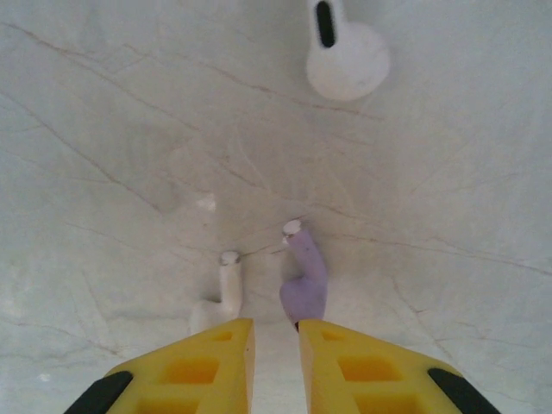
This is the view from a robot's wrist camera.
What's the camera depth reading for the spot at pixel <518, 317>? Roughly is fine. Say it as you would aloud.
Answer: one hundred three millimetres
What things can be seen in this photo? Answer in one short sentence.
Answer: Two white earbuds, a purple earbud and yellow gripper fingers are seen over a pale marbled surface.
What is the distance between the camera and the pale marbled table at <448, 191>? Roughly is fine. Say it as you would aloud.
Answer: eighty-six millimetres
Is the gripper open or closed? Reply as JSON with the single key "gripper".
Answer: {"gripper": "open"}
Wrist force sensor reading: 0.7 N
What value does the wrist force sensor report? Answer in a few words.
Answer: 0.7 N
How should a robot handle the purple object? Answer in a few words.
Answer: Grip it gently by the stem.
